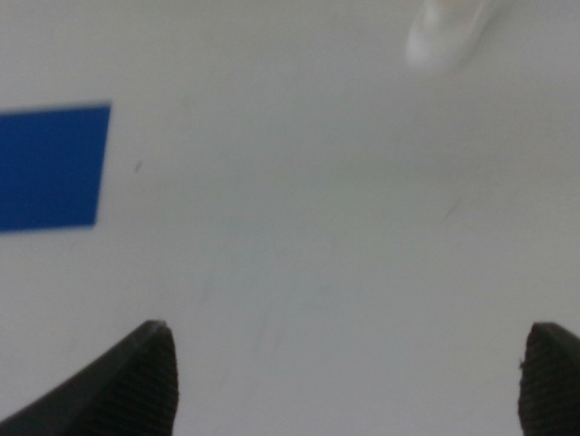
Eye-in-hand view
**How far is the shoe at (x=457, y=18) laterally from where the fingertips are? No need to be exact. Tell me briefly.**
Roughly 4 inches to the right for the shoe at (x=457, y=18).

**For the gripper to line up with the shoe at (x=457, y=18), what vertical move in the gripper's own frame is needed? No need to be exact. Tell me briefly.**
Estimate: 2 inches up.

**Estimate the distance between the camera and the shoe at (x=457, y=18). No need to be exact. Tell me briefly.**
The depth is 17 inches.

